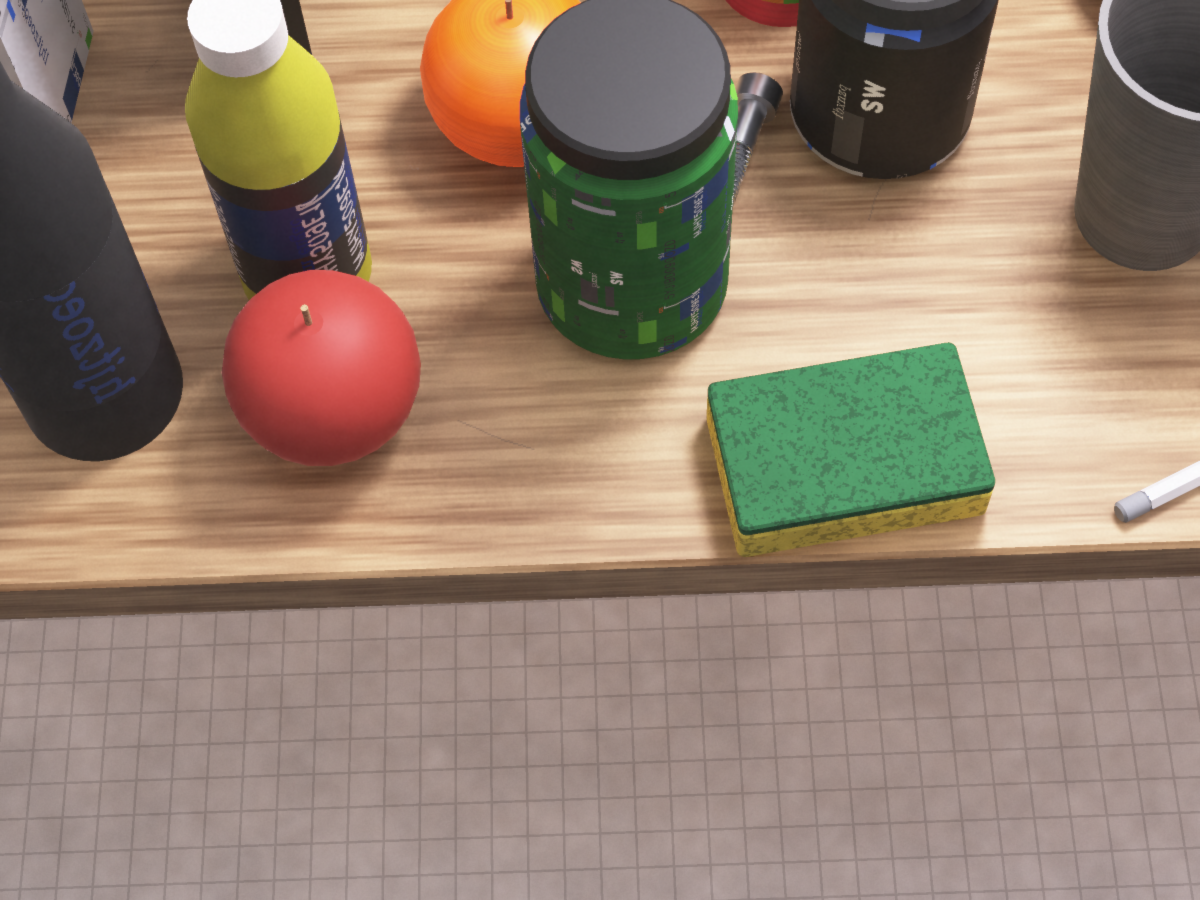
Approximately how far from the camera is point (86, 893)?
1.356 metres

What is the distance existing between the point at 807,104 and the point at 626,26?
130 millimetres

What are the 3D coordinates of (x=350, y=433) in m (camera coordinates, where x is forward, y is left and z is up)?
(0.738, 0.086, 0.006)

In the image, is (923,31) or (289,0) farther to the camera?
(289,0)

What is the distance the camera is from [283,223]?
2.439 feet

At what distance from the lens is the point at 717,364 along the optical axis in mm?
794

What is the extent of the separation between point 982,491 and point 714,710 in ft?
2.225

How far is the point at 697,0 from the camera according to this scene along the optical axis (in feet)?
2.855

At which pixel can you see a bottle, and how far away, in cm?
(271,146), 70.6 cm

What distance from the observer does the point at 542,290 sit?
0.785m

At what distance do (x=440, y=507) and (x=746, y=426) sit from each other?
0.114 meters

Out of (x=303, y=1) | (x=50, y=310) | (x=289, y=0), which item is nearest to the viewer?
(x=50, y=310)

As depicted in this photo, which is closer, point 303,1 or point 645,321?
point 645,321

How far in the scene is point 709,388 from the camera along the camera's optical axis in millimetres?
761

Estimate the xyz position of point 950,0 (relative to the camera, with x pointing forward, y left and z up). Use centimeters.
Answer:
(73.5, -12.1, 15.5)

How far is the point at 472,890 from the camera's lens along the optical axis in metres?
1.351

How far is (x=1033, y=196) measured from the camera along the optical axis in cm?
82.4

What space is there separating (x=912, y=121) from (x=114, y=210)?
0.292 m
